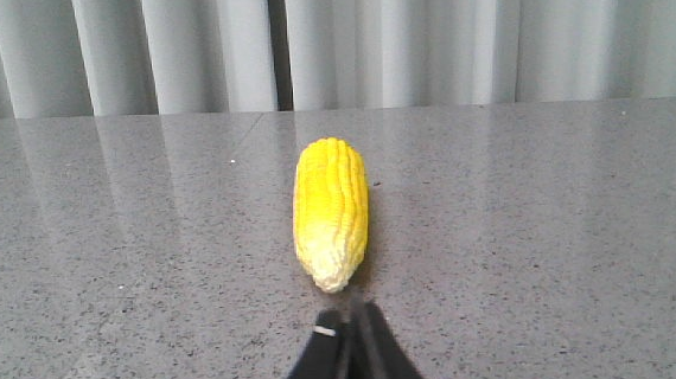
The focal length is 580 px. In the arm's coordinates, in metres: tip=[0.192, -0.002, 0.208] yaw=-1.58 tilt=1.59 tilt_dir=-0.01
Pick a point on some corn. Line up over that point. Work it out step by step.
Corn: pixel (331, 212)
Spot straight below the gripper: below the picture
Gap right in the picture ~ -0.015 m
Gap up in the picture ~ 0.205 m
Picture right, in the arm's axes = (cos(yaw), sin(yaw)) = (cos(-1.58), sin(-1.58)) = (-0.009, -1.000)
Picture up, in the arm's axes = (-sin(yaw), cos(yaw)) = (1.000, -0.009)
Move = gap right * picture right + gap up * picture up = -0.015 * (-0.009, -1.000) + 0.205 * (1.000, -0.009) = (0.205, 0.013) m
New position = tip + move = (0.192, -0.002) + (0.205, 0.013) = (0.397, 0.011) m
Length of the move = sqrt(0.205**2 + 0.013**2) = 0.205 m
Lined up already (within 0.02 m)? 0.205 >= 0.02, so no
